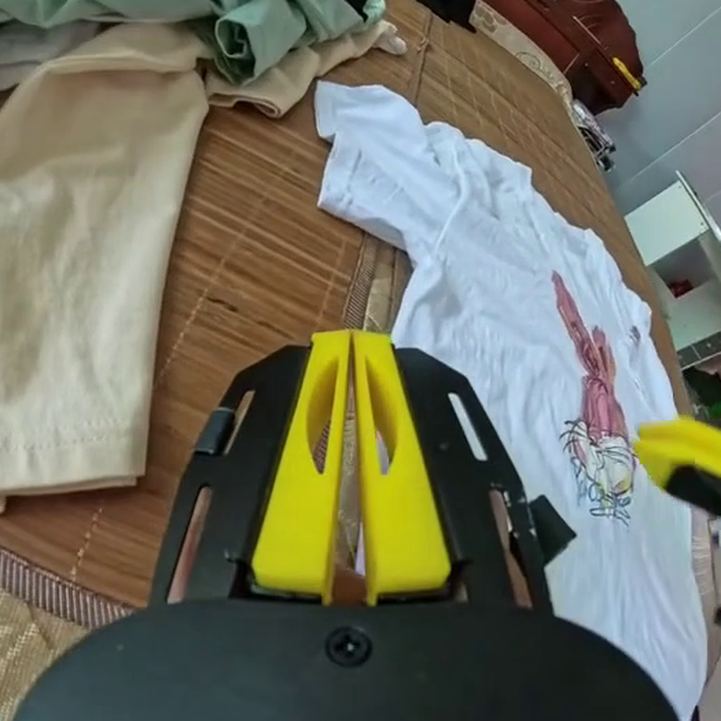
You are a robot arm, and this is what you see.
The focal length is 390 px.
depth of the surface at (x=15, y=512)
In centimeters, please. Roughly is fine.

About 12 centimeters.

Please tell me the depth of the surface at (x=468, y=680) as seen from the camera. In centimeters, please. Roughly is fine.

Roughly 4 centimeters.

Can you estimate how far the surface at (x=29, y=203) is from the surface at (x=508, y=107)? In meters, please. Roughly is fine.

The distance is about 1.10 meters.

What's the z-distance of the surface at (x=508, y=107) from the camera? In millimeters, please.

874 millimeters.

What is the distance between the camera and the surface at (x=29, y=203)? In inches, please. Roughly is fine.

I'd estimate 6 inches.

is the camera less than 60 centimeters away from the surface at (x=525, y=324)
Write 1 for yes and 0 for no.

1

